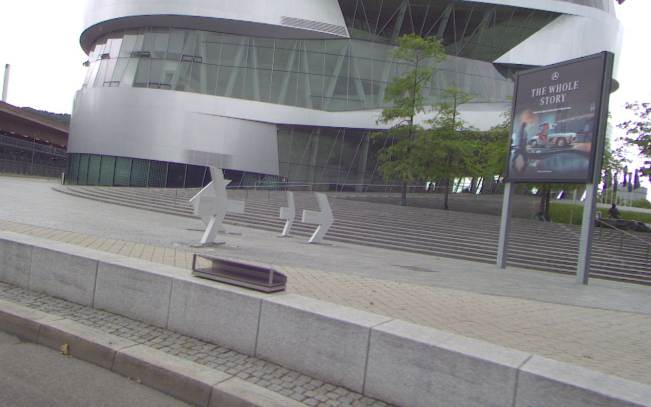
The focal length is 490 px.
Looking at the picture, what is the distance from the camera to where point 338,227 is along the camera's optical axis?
24419mm

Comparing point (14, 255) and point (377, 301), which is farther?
point (377, 301)

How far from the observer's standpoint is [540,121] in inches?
647

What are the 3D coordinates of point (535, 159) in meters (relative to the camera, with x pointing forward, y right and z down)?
(16.54, 6.64, -1.35)

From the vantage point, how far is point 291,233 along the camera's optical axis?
73.4 feet

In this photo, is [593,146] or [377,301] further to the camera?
[593,146]

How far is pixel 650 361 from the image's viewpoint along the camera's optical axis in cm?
621

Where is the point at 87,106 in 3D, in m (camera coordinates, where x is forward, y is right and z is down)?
(56.26, -28.63, -11.20)

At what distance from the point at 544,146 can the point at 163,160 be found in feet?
146

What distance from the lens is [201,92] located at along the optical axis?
54044mm

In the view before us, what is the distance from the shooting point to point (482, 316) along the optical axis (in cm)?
747

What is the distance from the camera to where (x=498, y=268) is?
17.3m

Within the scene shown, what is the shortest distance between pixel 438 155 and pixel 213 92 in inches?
1121

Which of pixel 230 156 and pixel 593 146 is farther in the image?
pixel 230 156

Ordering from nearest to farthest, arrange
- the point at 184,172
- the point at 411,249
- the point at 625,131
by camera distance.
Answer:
the point at 411,249, the point at 625,131, the point at 184,172

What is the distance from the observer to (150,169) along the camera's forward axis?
5332 centimetres

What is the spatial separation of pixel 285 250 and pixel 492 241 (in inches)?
548

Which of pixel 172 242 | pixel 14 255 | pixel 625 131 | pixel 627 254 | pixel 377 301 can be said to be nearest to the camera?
pixel 14 255

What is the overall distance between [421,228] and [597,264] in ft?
25.2

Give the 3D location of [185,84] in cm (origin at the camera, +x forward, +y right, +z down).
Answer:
(5383, -1572, -1284)

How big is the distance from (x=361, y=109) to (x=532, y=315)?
52.0 meters

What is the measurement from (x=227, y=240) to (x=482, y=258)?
11.3m

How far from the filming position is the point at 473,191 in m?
64.8
